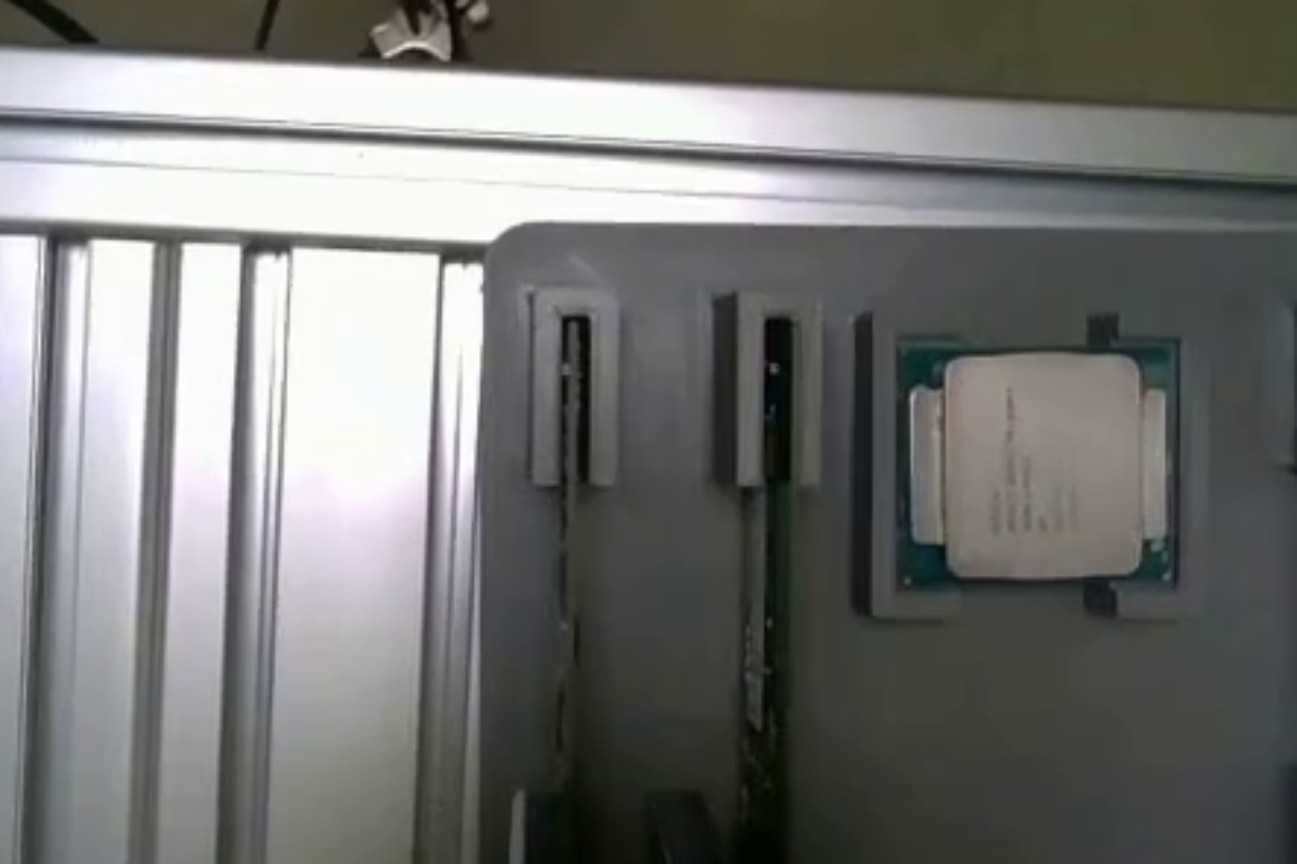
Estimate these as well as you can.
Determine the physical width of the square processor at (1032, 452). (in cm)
5.2 centimeters
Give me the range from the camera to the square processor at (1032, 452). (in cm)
21.2 centimeters
